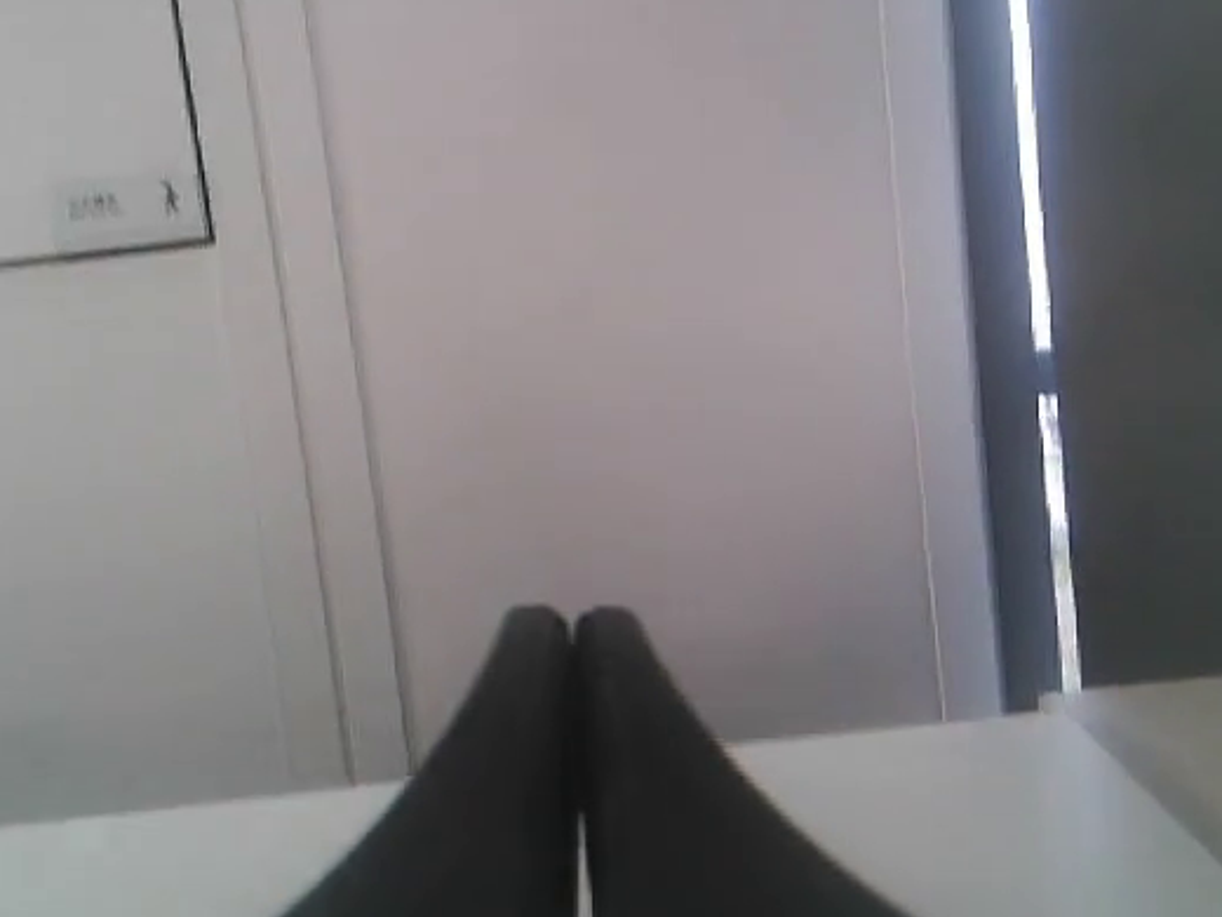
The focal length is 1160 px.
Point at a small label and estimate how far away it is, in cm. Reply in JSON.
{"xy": [102, 215], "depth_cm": 101.2}
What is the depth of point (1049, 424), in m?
0.996
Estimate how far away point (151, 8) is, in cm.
99.0
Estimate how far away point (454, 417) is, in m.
1.026
